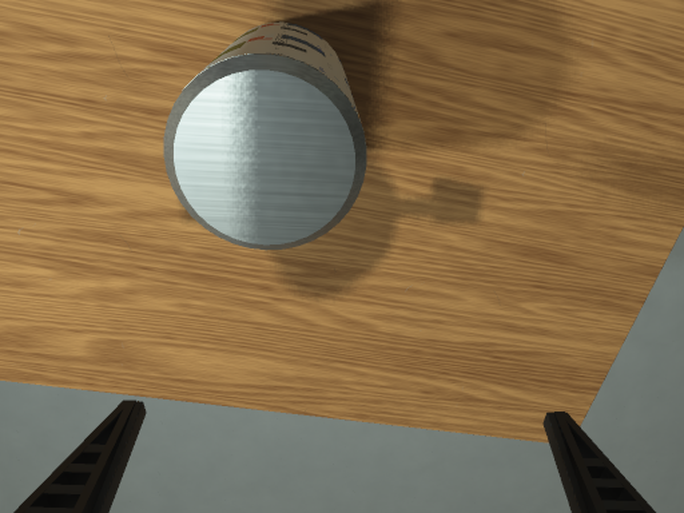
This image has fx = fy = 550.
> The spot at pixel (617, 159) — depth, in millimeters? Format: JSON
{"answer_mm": 312}
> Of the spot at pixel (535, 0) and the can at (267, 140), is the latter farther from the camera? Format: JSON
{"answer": false}
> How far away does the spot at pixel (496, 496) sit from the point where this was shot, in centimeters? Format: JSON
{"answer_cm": 161.4}
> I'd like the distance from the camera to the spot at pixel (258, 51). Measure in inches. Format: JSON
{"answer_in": 6.7}
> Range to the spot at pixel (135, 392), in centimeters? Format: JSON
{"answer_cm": 37.1}
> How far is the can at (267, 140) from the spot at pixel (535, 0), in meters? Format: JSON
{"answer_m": 0.178}
